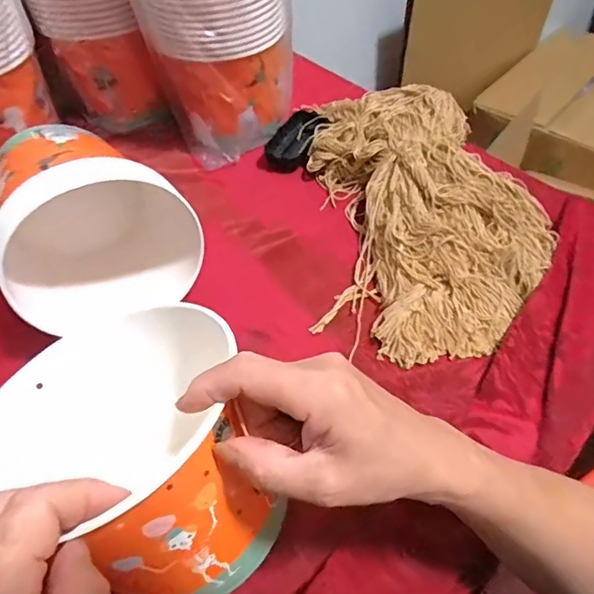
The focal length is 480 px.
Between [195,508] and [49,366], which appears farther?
[49,366]

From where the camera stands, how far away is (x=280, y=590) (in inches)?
12.98

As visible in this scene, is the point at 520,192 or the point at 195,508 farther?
the point at 520,192

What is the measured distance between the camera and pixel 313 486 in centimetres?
23.1

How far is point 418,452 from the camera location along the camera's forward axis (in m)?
0.243

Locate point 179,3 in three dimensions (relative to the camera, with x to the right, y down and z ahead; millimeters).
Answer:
(-124, -315, 543)

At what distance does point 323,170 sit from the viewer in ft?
2.067

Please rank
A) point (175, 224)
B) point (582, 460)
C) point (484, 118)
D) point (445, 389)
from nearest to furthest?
point (445, 389)
point (175, 224)
point (582, 460)
point (484, 118)

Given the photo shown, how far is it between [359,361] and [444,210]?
7.31 inches

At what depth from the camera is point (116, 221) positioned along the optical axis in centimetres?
55.1

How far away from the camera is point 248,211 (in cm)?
60.9

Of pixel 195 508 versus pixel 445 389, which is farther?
pixel 445 389

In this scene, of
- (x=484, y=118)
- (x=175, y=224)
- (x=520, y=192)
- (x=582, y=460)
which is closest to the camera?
(x=520, y=192)

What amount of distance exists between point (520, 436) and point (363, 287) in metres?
0.210

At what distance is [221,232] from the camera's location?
0.580m

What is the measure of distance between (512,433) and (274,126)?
50.7 centimetres

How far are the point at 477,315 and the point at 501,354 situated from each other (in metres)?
0.046

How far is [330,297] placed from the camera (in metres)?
0.519

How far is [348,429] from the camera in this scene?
0.227 metres

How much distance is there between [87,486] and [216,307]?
0.301 m

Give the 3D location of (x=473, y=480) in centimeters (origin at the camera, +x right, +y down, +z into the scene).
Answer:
(9.7, 10.1, 25.5)

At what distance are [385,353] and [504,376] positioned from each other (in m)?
0.111

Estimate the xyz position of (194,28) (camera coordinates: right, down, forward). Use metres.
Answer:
(-0.112, -0.299, 0.562)
